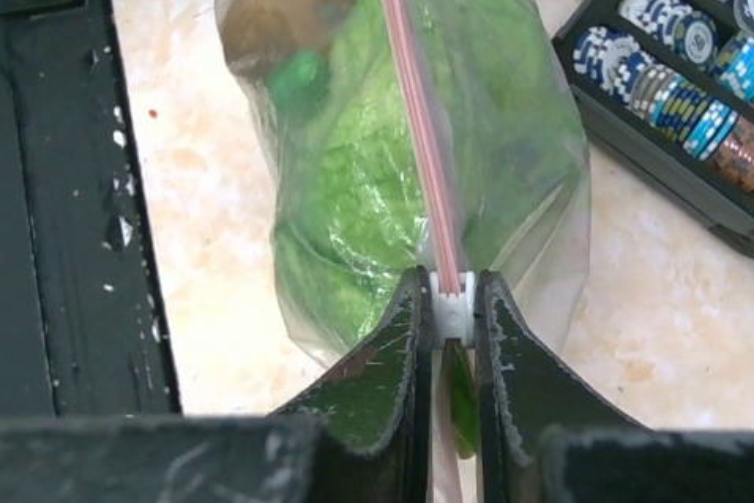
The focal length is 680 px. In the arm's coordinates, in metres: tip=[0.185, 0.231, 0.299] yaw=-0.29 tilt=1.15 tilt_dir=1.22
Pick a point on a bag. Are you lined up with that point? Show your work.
Bag: at (369, 223)
Spot straight below the gripper: (399, 348)
Offset right in the picture ≈ -0.021 m
Offset up in the picture ≈ 0.014 m
Picture right, in the arm's axes = (cos(yaw), sin(yaw)) = (cos(-0.29), sin(-0.29)) = (0.958, -0.286)
Picture up, in the arm's axes = (-sin(yaw), cos(yaw)) = (0.286, 0.958)
Move = offset right · picture right + offset up · picture up = -0.021 · (0.958, -0.286) + 0.014 · (0.286, 0.958) = (-0.016, 0.019) m
Goal = tip + move = (0.185, 0.231) + (-0.016, 0.019) = (0.169, 0.250) m
Distance to move = √((-0.016)² + 0.019²) = 0.025 m
Lined up (within 0.02 m)? 0.025 ≥ 0.02, so no
